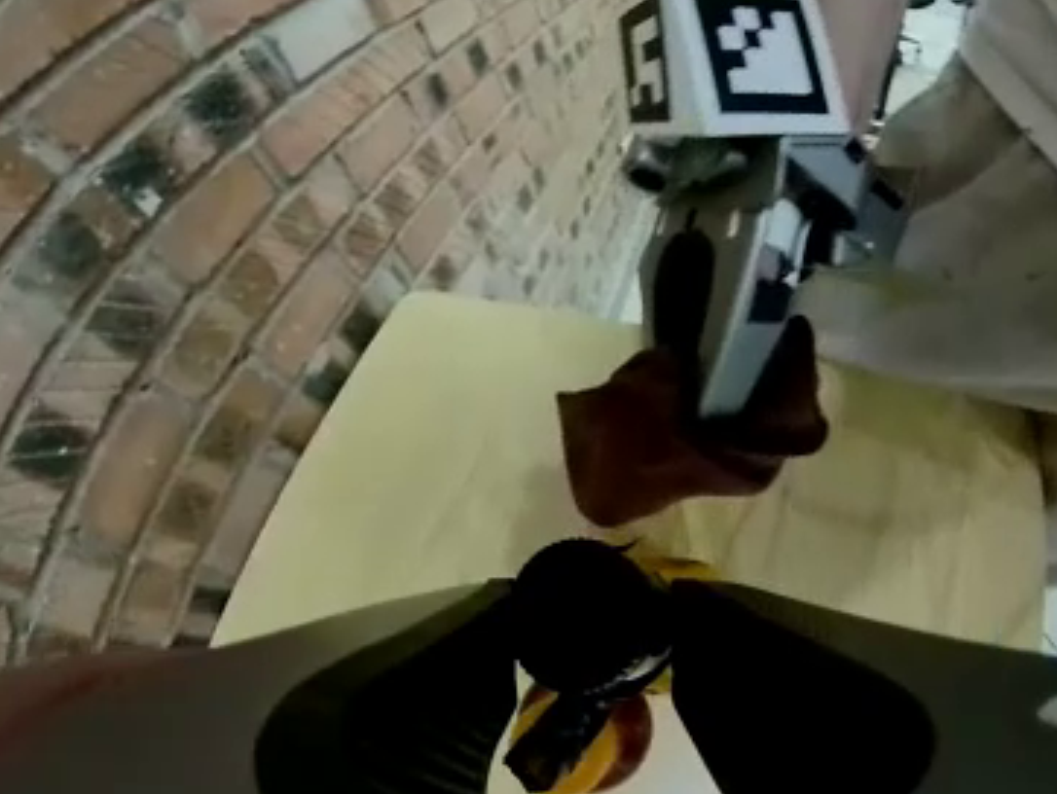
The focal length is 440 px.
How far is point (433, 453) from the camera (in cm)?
35.2
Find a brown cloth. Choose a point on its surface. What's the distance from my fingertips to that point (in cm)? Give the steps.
Where the fingertips would meet: pixel (617, 577), depth ≈ 11.0 cm
Brown cloth: pixel (643, 453), depth ≈ 19.4 cm
Ahead = object depth - fingertip depth = 19.4 - 11.0 = 8.4 cm
Right of the fingertips ≈ 1.7 cm
Down from the fingertips ≈ -1.8 cm
Straight-line distance = sqrt(ahead^2 + right^2 + down^2) = sqrt(8.4^2 + 1.7^2 + (-1.8)^2) = 8.8 cm
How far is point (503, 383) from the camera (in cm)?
37.8
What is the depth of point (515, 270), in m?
0.72
